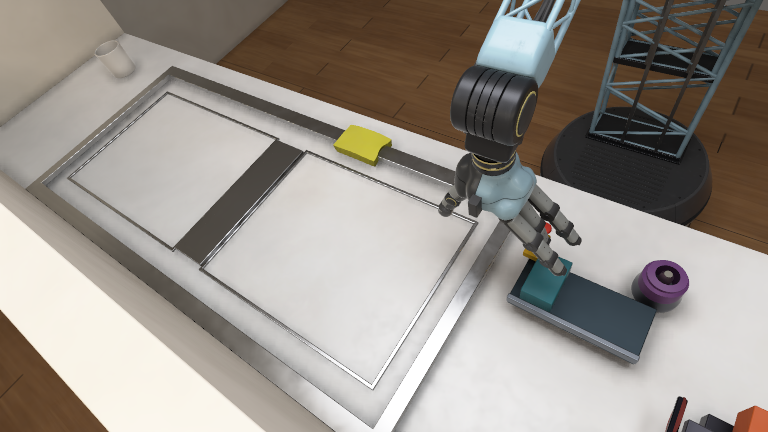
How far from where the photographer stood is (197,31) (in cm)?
296.3

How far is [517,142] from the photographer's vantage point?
1.755 ft

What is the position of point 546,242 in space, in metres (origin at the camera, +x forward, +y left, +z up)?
(0.700, -0.258, -0.042)

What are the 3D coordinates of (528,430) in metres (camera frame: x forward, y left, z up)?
(0.707, -0.231, -0.343)

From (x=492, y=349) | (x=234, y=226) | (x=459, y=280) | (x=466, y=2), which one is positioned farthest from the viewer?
(x=466, y=2)

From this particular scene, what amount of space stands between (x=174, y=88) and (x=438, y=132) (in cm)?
134.6

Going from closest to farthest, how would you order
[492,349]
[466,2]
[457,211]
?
[492,349] < [457,211] < [466,2]

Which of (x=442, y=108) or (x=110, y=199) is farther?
(x=442, y=108)

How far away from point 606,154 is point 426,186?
1.050 m

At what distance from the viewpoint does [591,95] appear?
2.305m

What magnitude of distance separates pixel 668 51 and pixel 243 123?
130.4 centimetres

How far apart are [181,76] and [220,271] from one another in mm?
787

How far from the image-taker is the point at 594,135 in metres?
1.759

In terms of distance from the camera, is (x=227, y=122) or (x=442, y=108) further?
(x=442, y=108)

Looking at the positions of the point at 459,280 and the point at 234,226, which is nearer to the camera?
the point at 459,280

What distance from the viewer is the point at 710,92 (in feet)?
4.514

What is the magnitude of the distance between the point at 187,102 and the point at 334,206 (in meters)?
0.695

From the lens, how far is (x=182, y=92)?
4.677ft

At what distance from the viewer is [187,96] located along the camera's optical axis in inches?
55.42

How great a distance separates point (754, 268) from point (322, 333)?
0.791 metres

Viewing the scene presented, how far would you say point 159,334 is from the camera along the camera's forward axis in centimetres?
34.8

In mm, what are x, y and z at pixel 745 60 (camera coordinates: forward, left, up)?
(2234, -1830, 787)

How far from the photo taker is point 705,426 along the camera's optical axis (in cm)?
61.9
